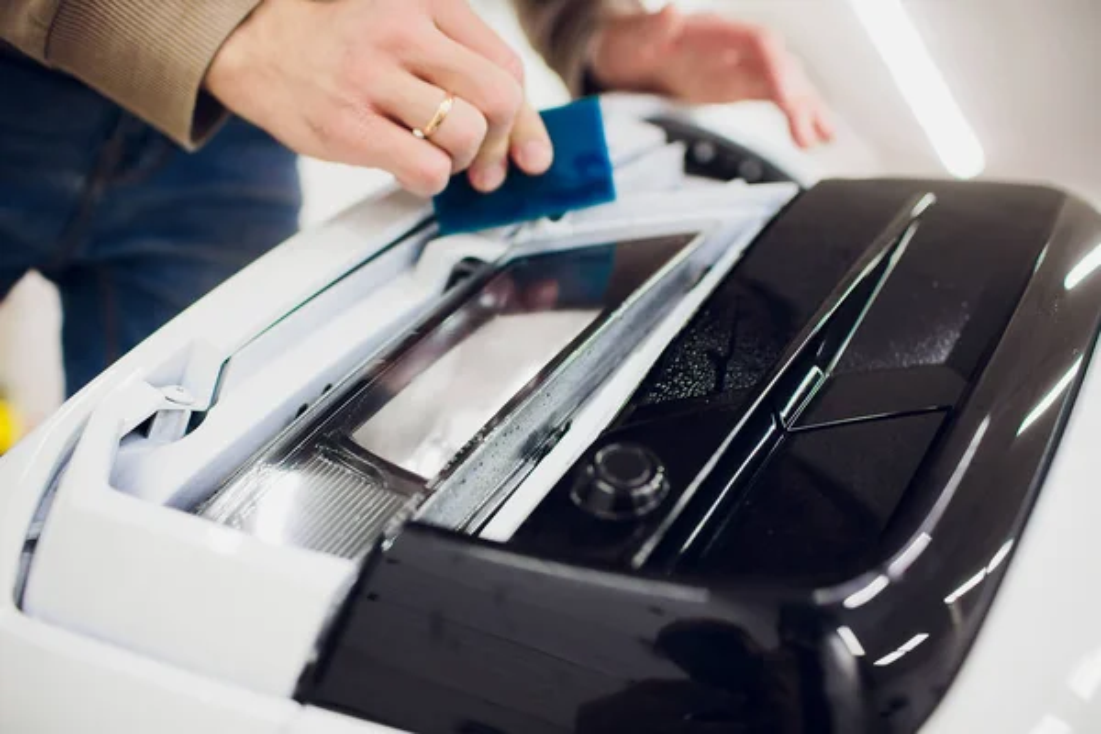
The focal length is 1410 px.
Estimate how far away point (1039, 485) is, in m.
0.591
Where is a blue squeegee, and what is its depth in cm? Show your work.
Pixel: (540, 191)
Opposite edges: (441, 232), (606, 142)
Size in pixels = √((606 − 441)² + (232 − 142)²) = 188 px
Physical size ≈ 10.3 cm
Depth = focal length × physical size / size in pixels = 1410 × 10.3 / 188 = 77.3 cm
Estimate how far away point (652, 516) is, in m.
0.583
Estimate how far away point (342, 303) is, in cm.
72.9
